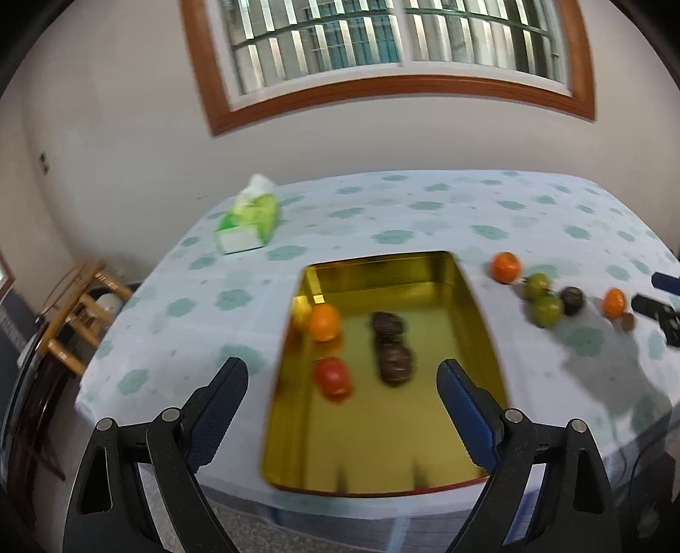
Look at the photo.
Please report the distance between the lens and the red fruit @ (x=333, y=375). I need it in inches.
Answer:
Approximately 8.5 inches.
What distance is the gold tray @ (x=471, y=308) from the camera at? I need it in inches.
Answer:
Approximately 8.9 inches.
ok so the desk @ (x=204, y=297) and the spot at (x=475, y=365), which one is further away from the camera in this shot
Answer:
The desk @ (x=204, y=297).
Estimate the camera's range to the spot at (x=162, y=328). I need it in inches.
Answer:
Approximately 13.3 inches.
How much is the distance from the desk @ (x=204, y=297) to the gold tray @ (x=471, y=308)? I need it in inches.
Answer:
Approximately 14.6 inches.
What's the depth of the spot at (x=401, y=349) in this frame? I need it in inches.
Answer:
Approximately 8.9 inches.
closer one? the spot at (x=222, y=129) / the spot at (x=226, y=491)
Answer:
The spot at (x=226, y=491).
